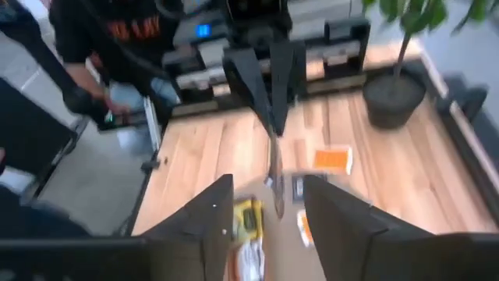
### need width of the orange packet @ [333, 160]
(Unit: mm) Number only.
80

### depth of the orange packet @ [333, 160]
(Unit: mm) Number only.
561

